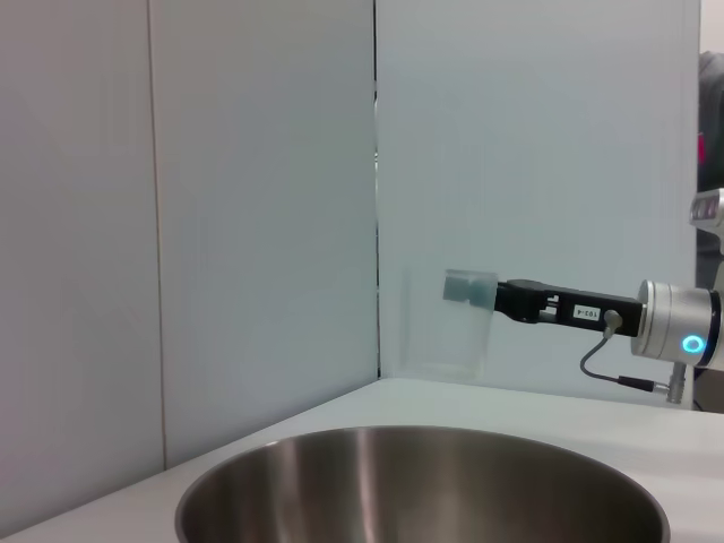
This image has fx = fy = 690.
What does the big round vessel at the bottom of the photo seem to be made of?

It seems to be made of brushed metal, probably stainless steel.

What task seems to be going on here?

A robot arm is holding a clear container, perhaps to move it or tip it into the large vessel.

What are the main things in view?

Robot arm with gripper, clear container, round pot or bowl, white table, pale panels

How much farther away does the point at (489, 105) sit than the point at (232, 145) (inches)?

6.7

